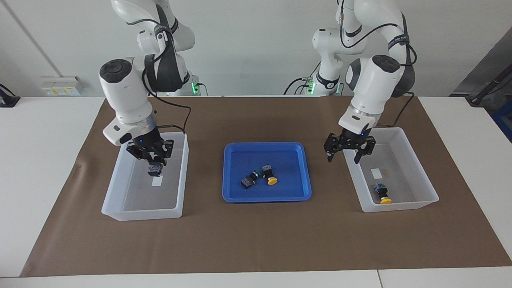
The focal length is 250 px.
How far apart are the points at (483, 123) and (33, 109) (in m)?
2.15
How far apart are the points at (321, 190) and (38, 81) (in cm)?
218.8
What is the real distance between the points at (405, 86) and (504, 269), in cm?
72.0
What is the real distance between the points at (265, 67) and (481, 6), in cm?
141.3
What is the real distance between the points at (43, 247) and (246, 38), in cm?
150.4
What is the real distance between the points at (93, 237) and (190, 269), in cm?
35.5
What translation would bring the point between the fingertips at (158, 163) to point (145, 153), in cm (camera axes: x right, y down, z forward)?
-1.2, -3.6, -6.9
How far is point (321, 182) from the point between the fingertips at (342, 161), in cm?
18.4
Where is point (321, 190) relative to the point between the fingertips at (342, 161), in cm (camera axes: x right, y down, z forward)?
-3.5, 12.3, 13.4
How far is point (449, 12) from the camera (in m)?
1.58
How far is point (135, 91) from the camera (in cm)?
56.1
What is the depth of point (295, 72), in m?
1.92
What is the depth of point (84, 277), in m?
0.77
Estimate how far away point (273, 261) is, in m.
0.80
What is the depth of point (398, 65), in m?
0.59
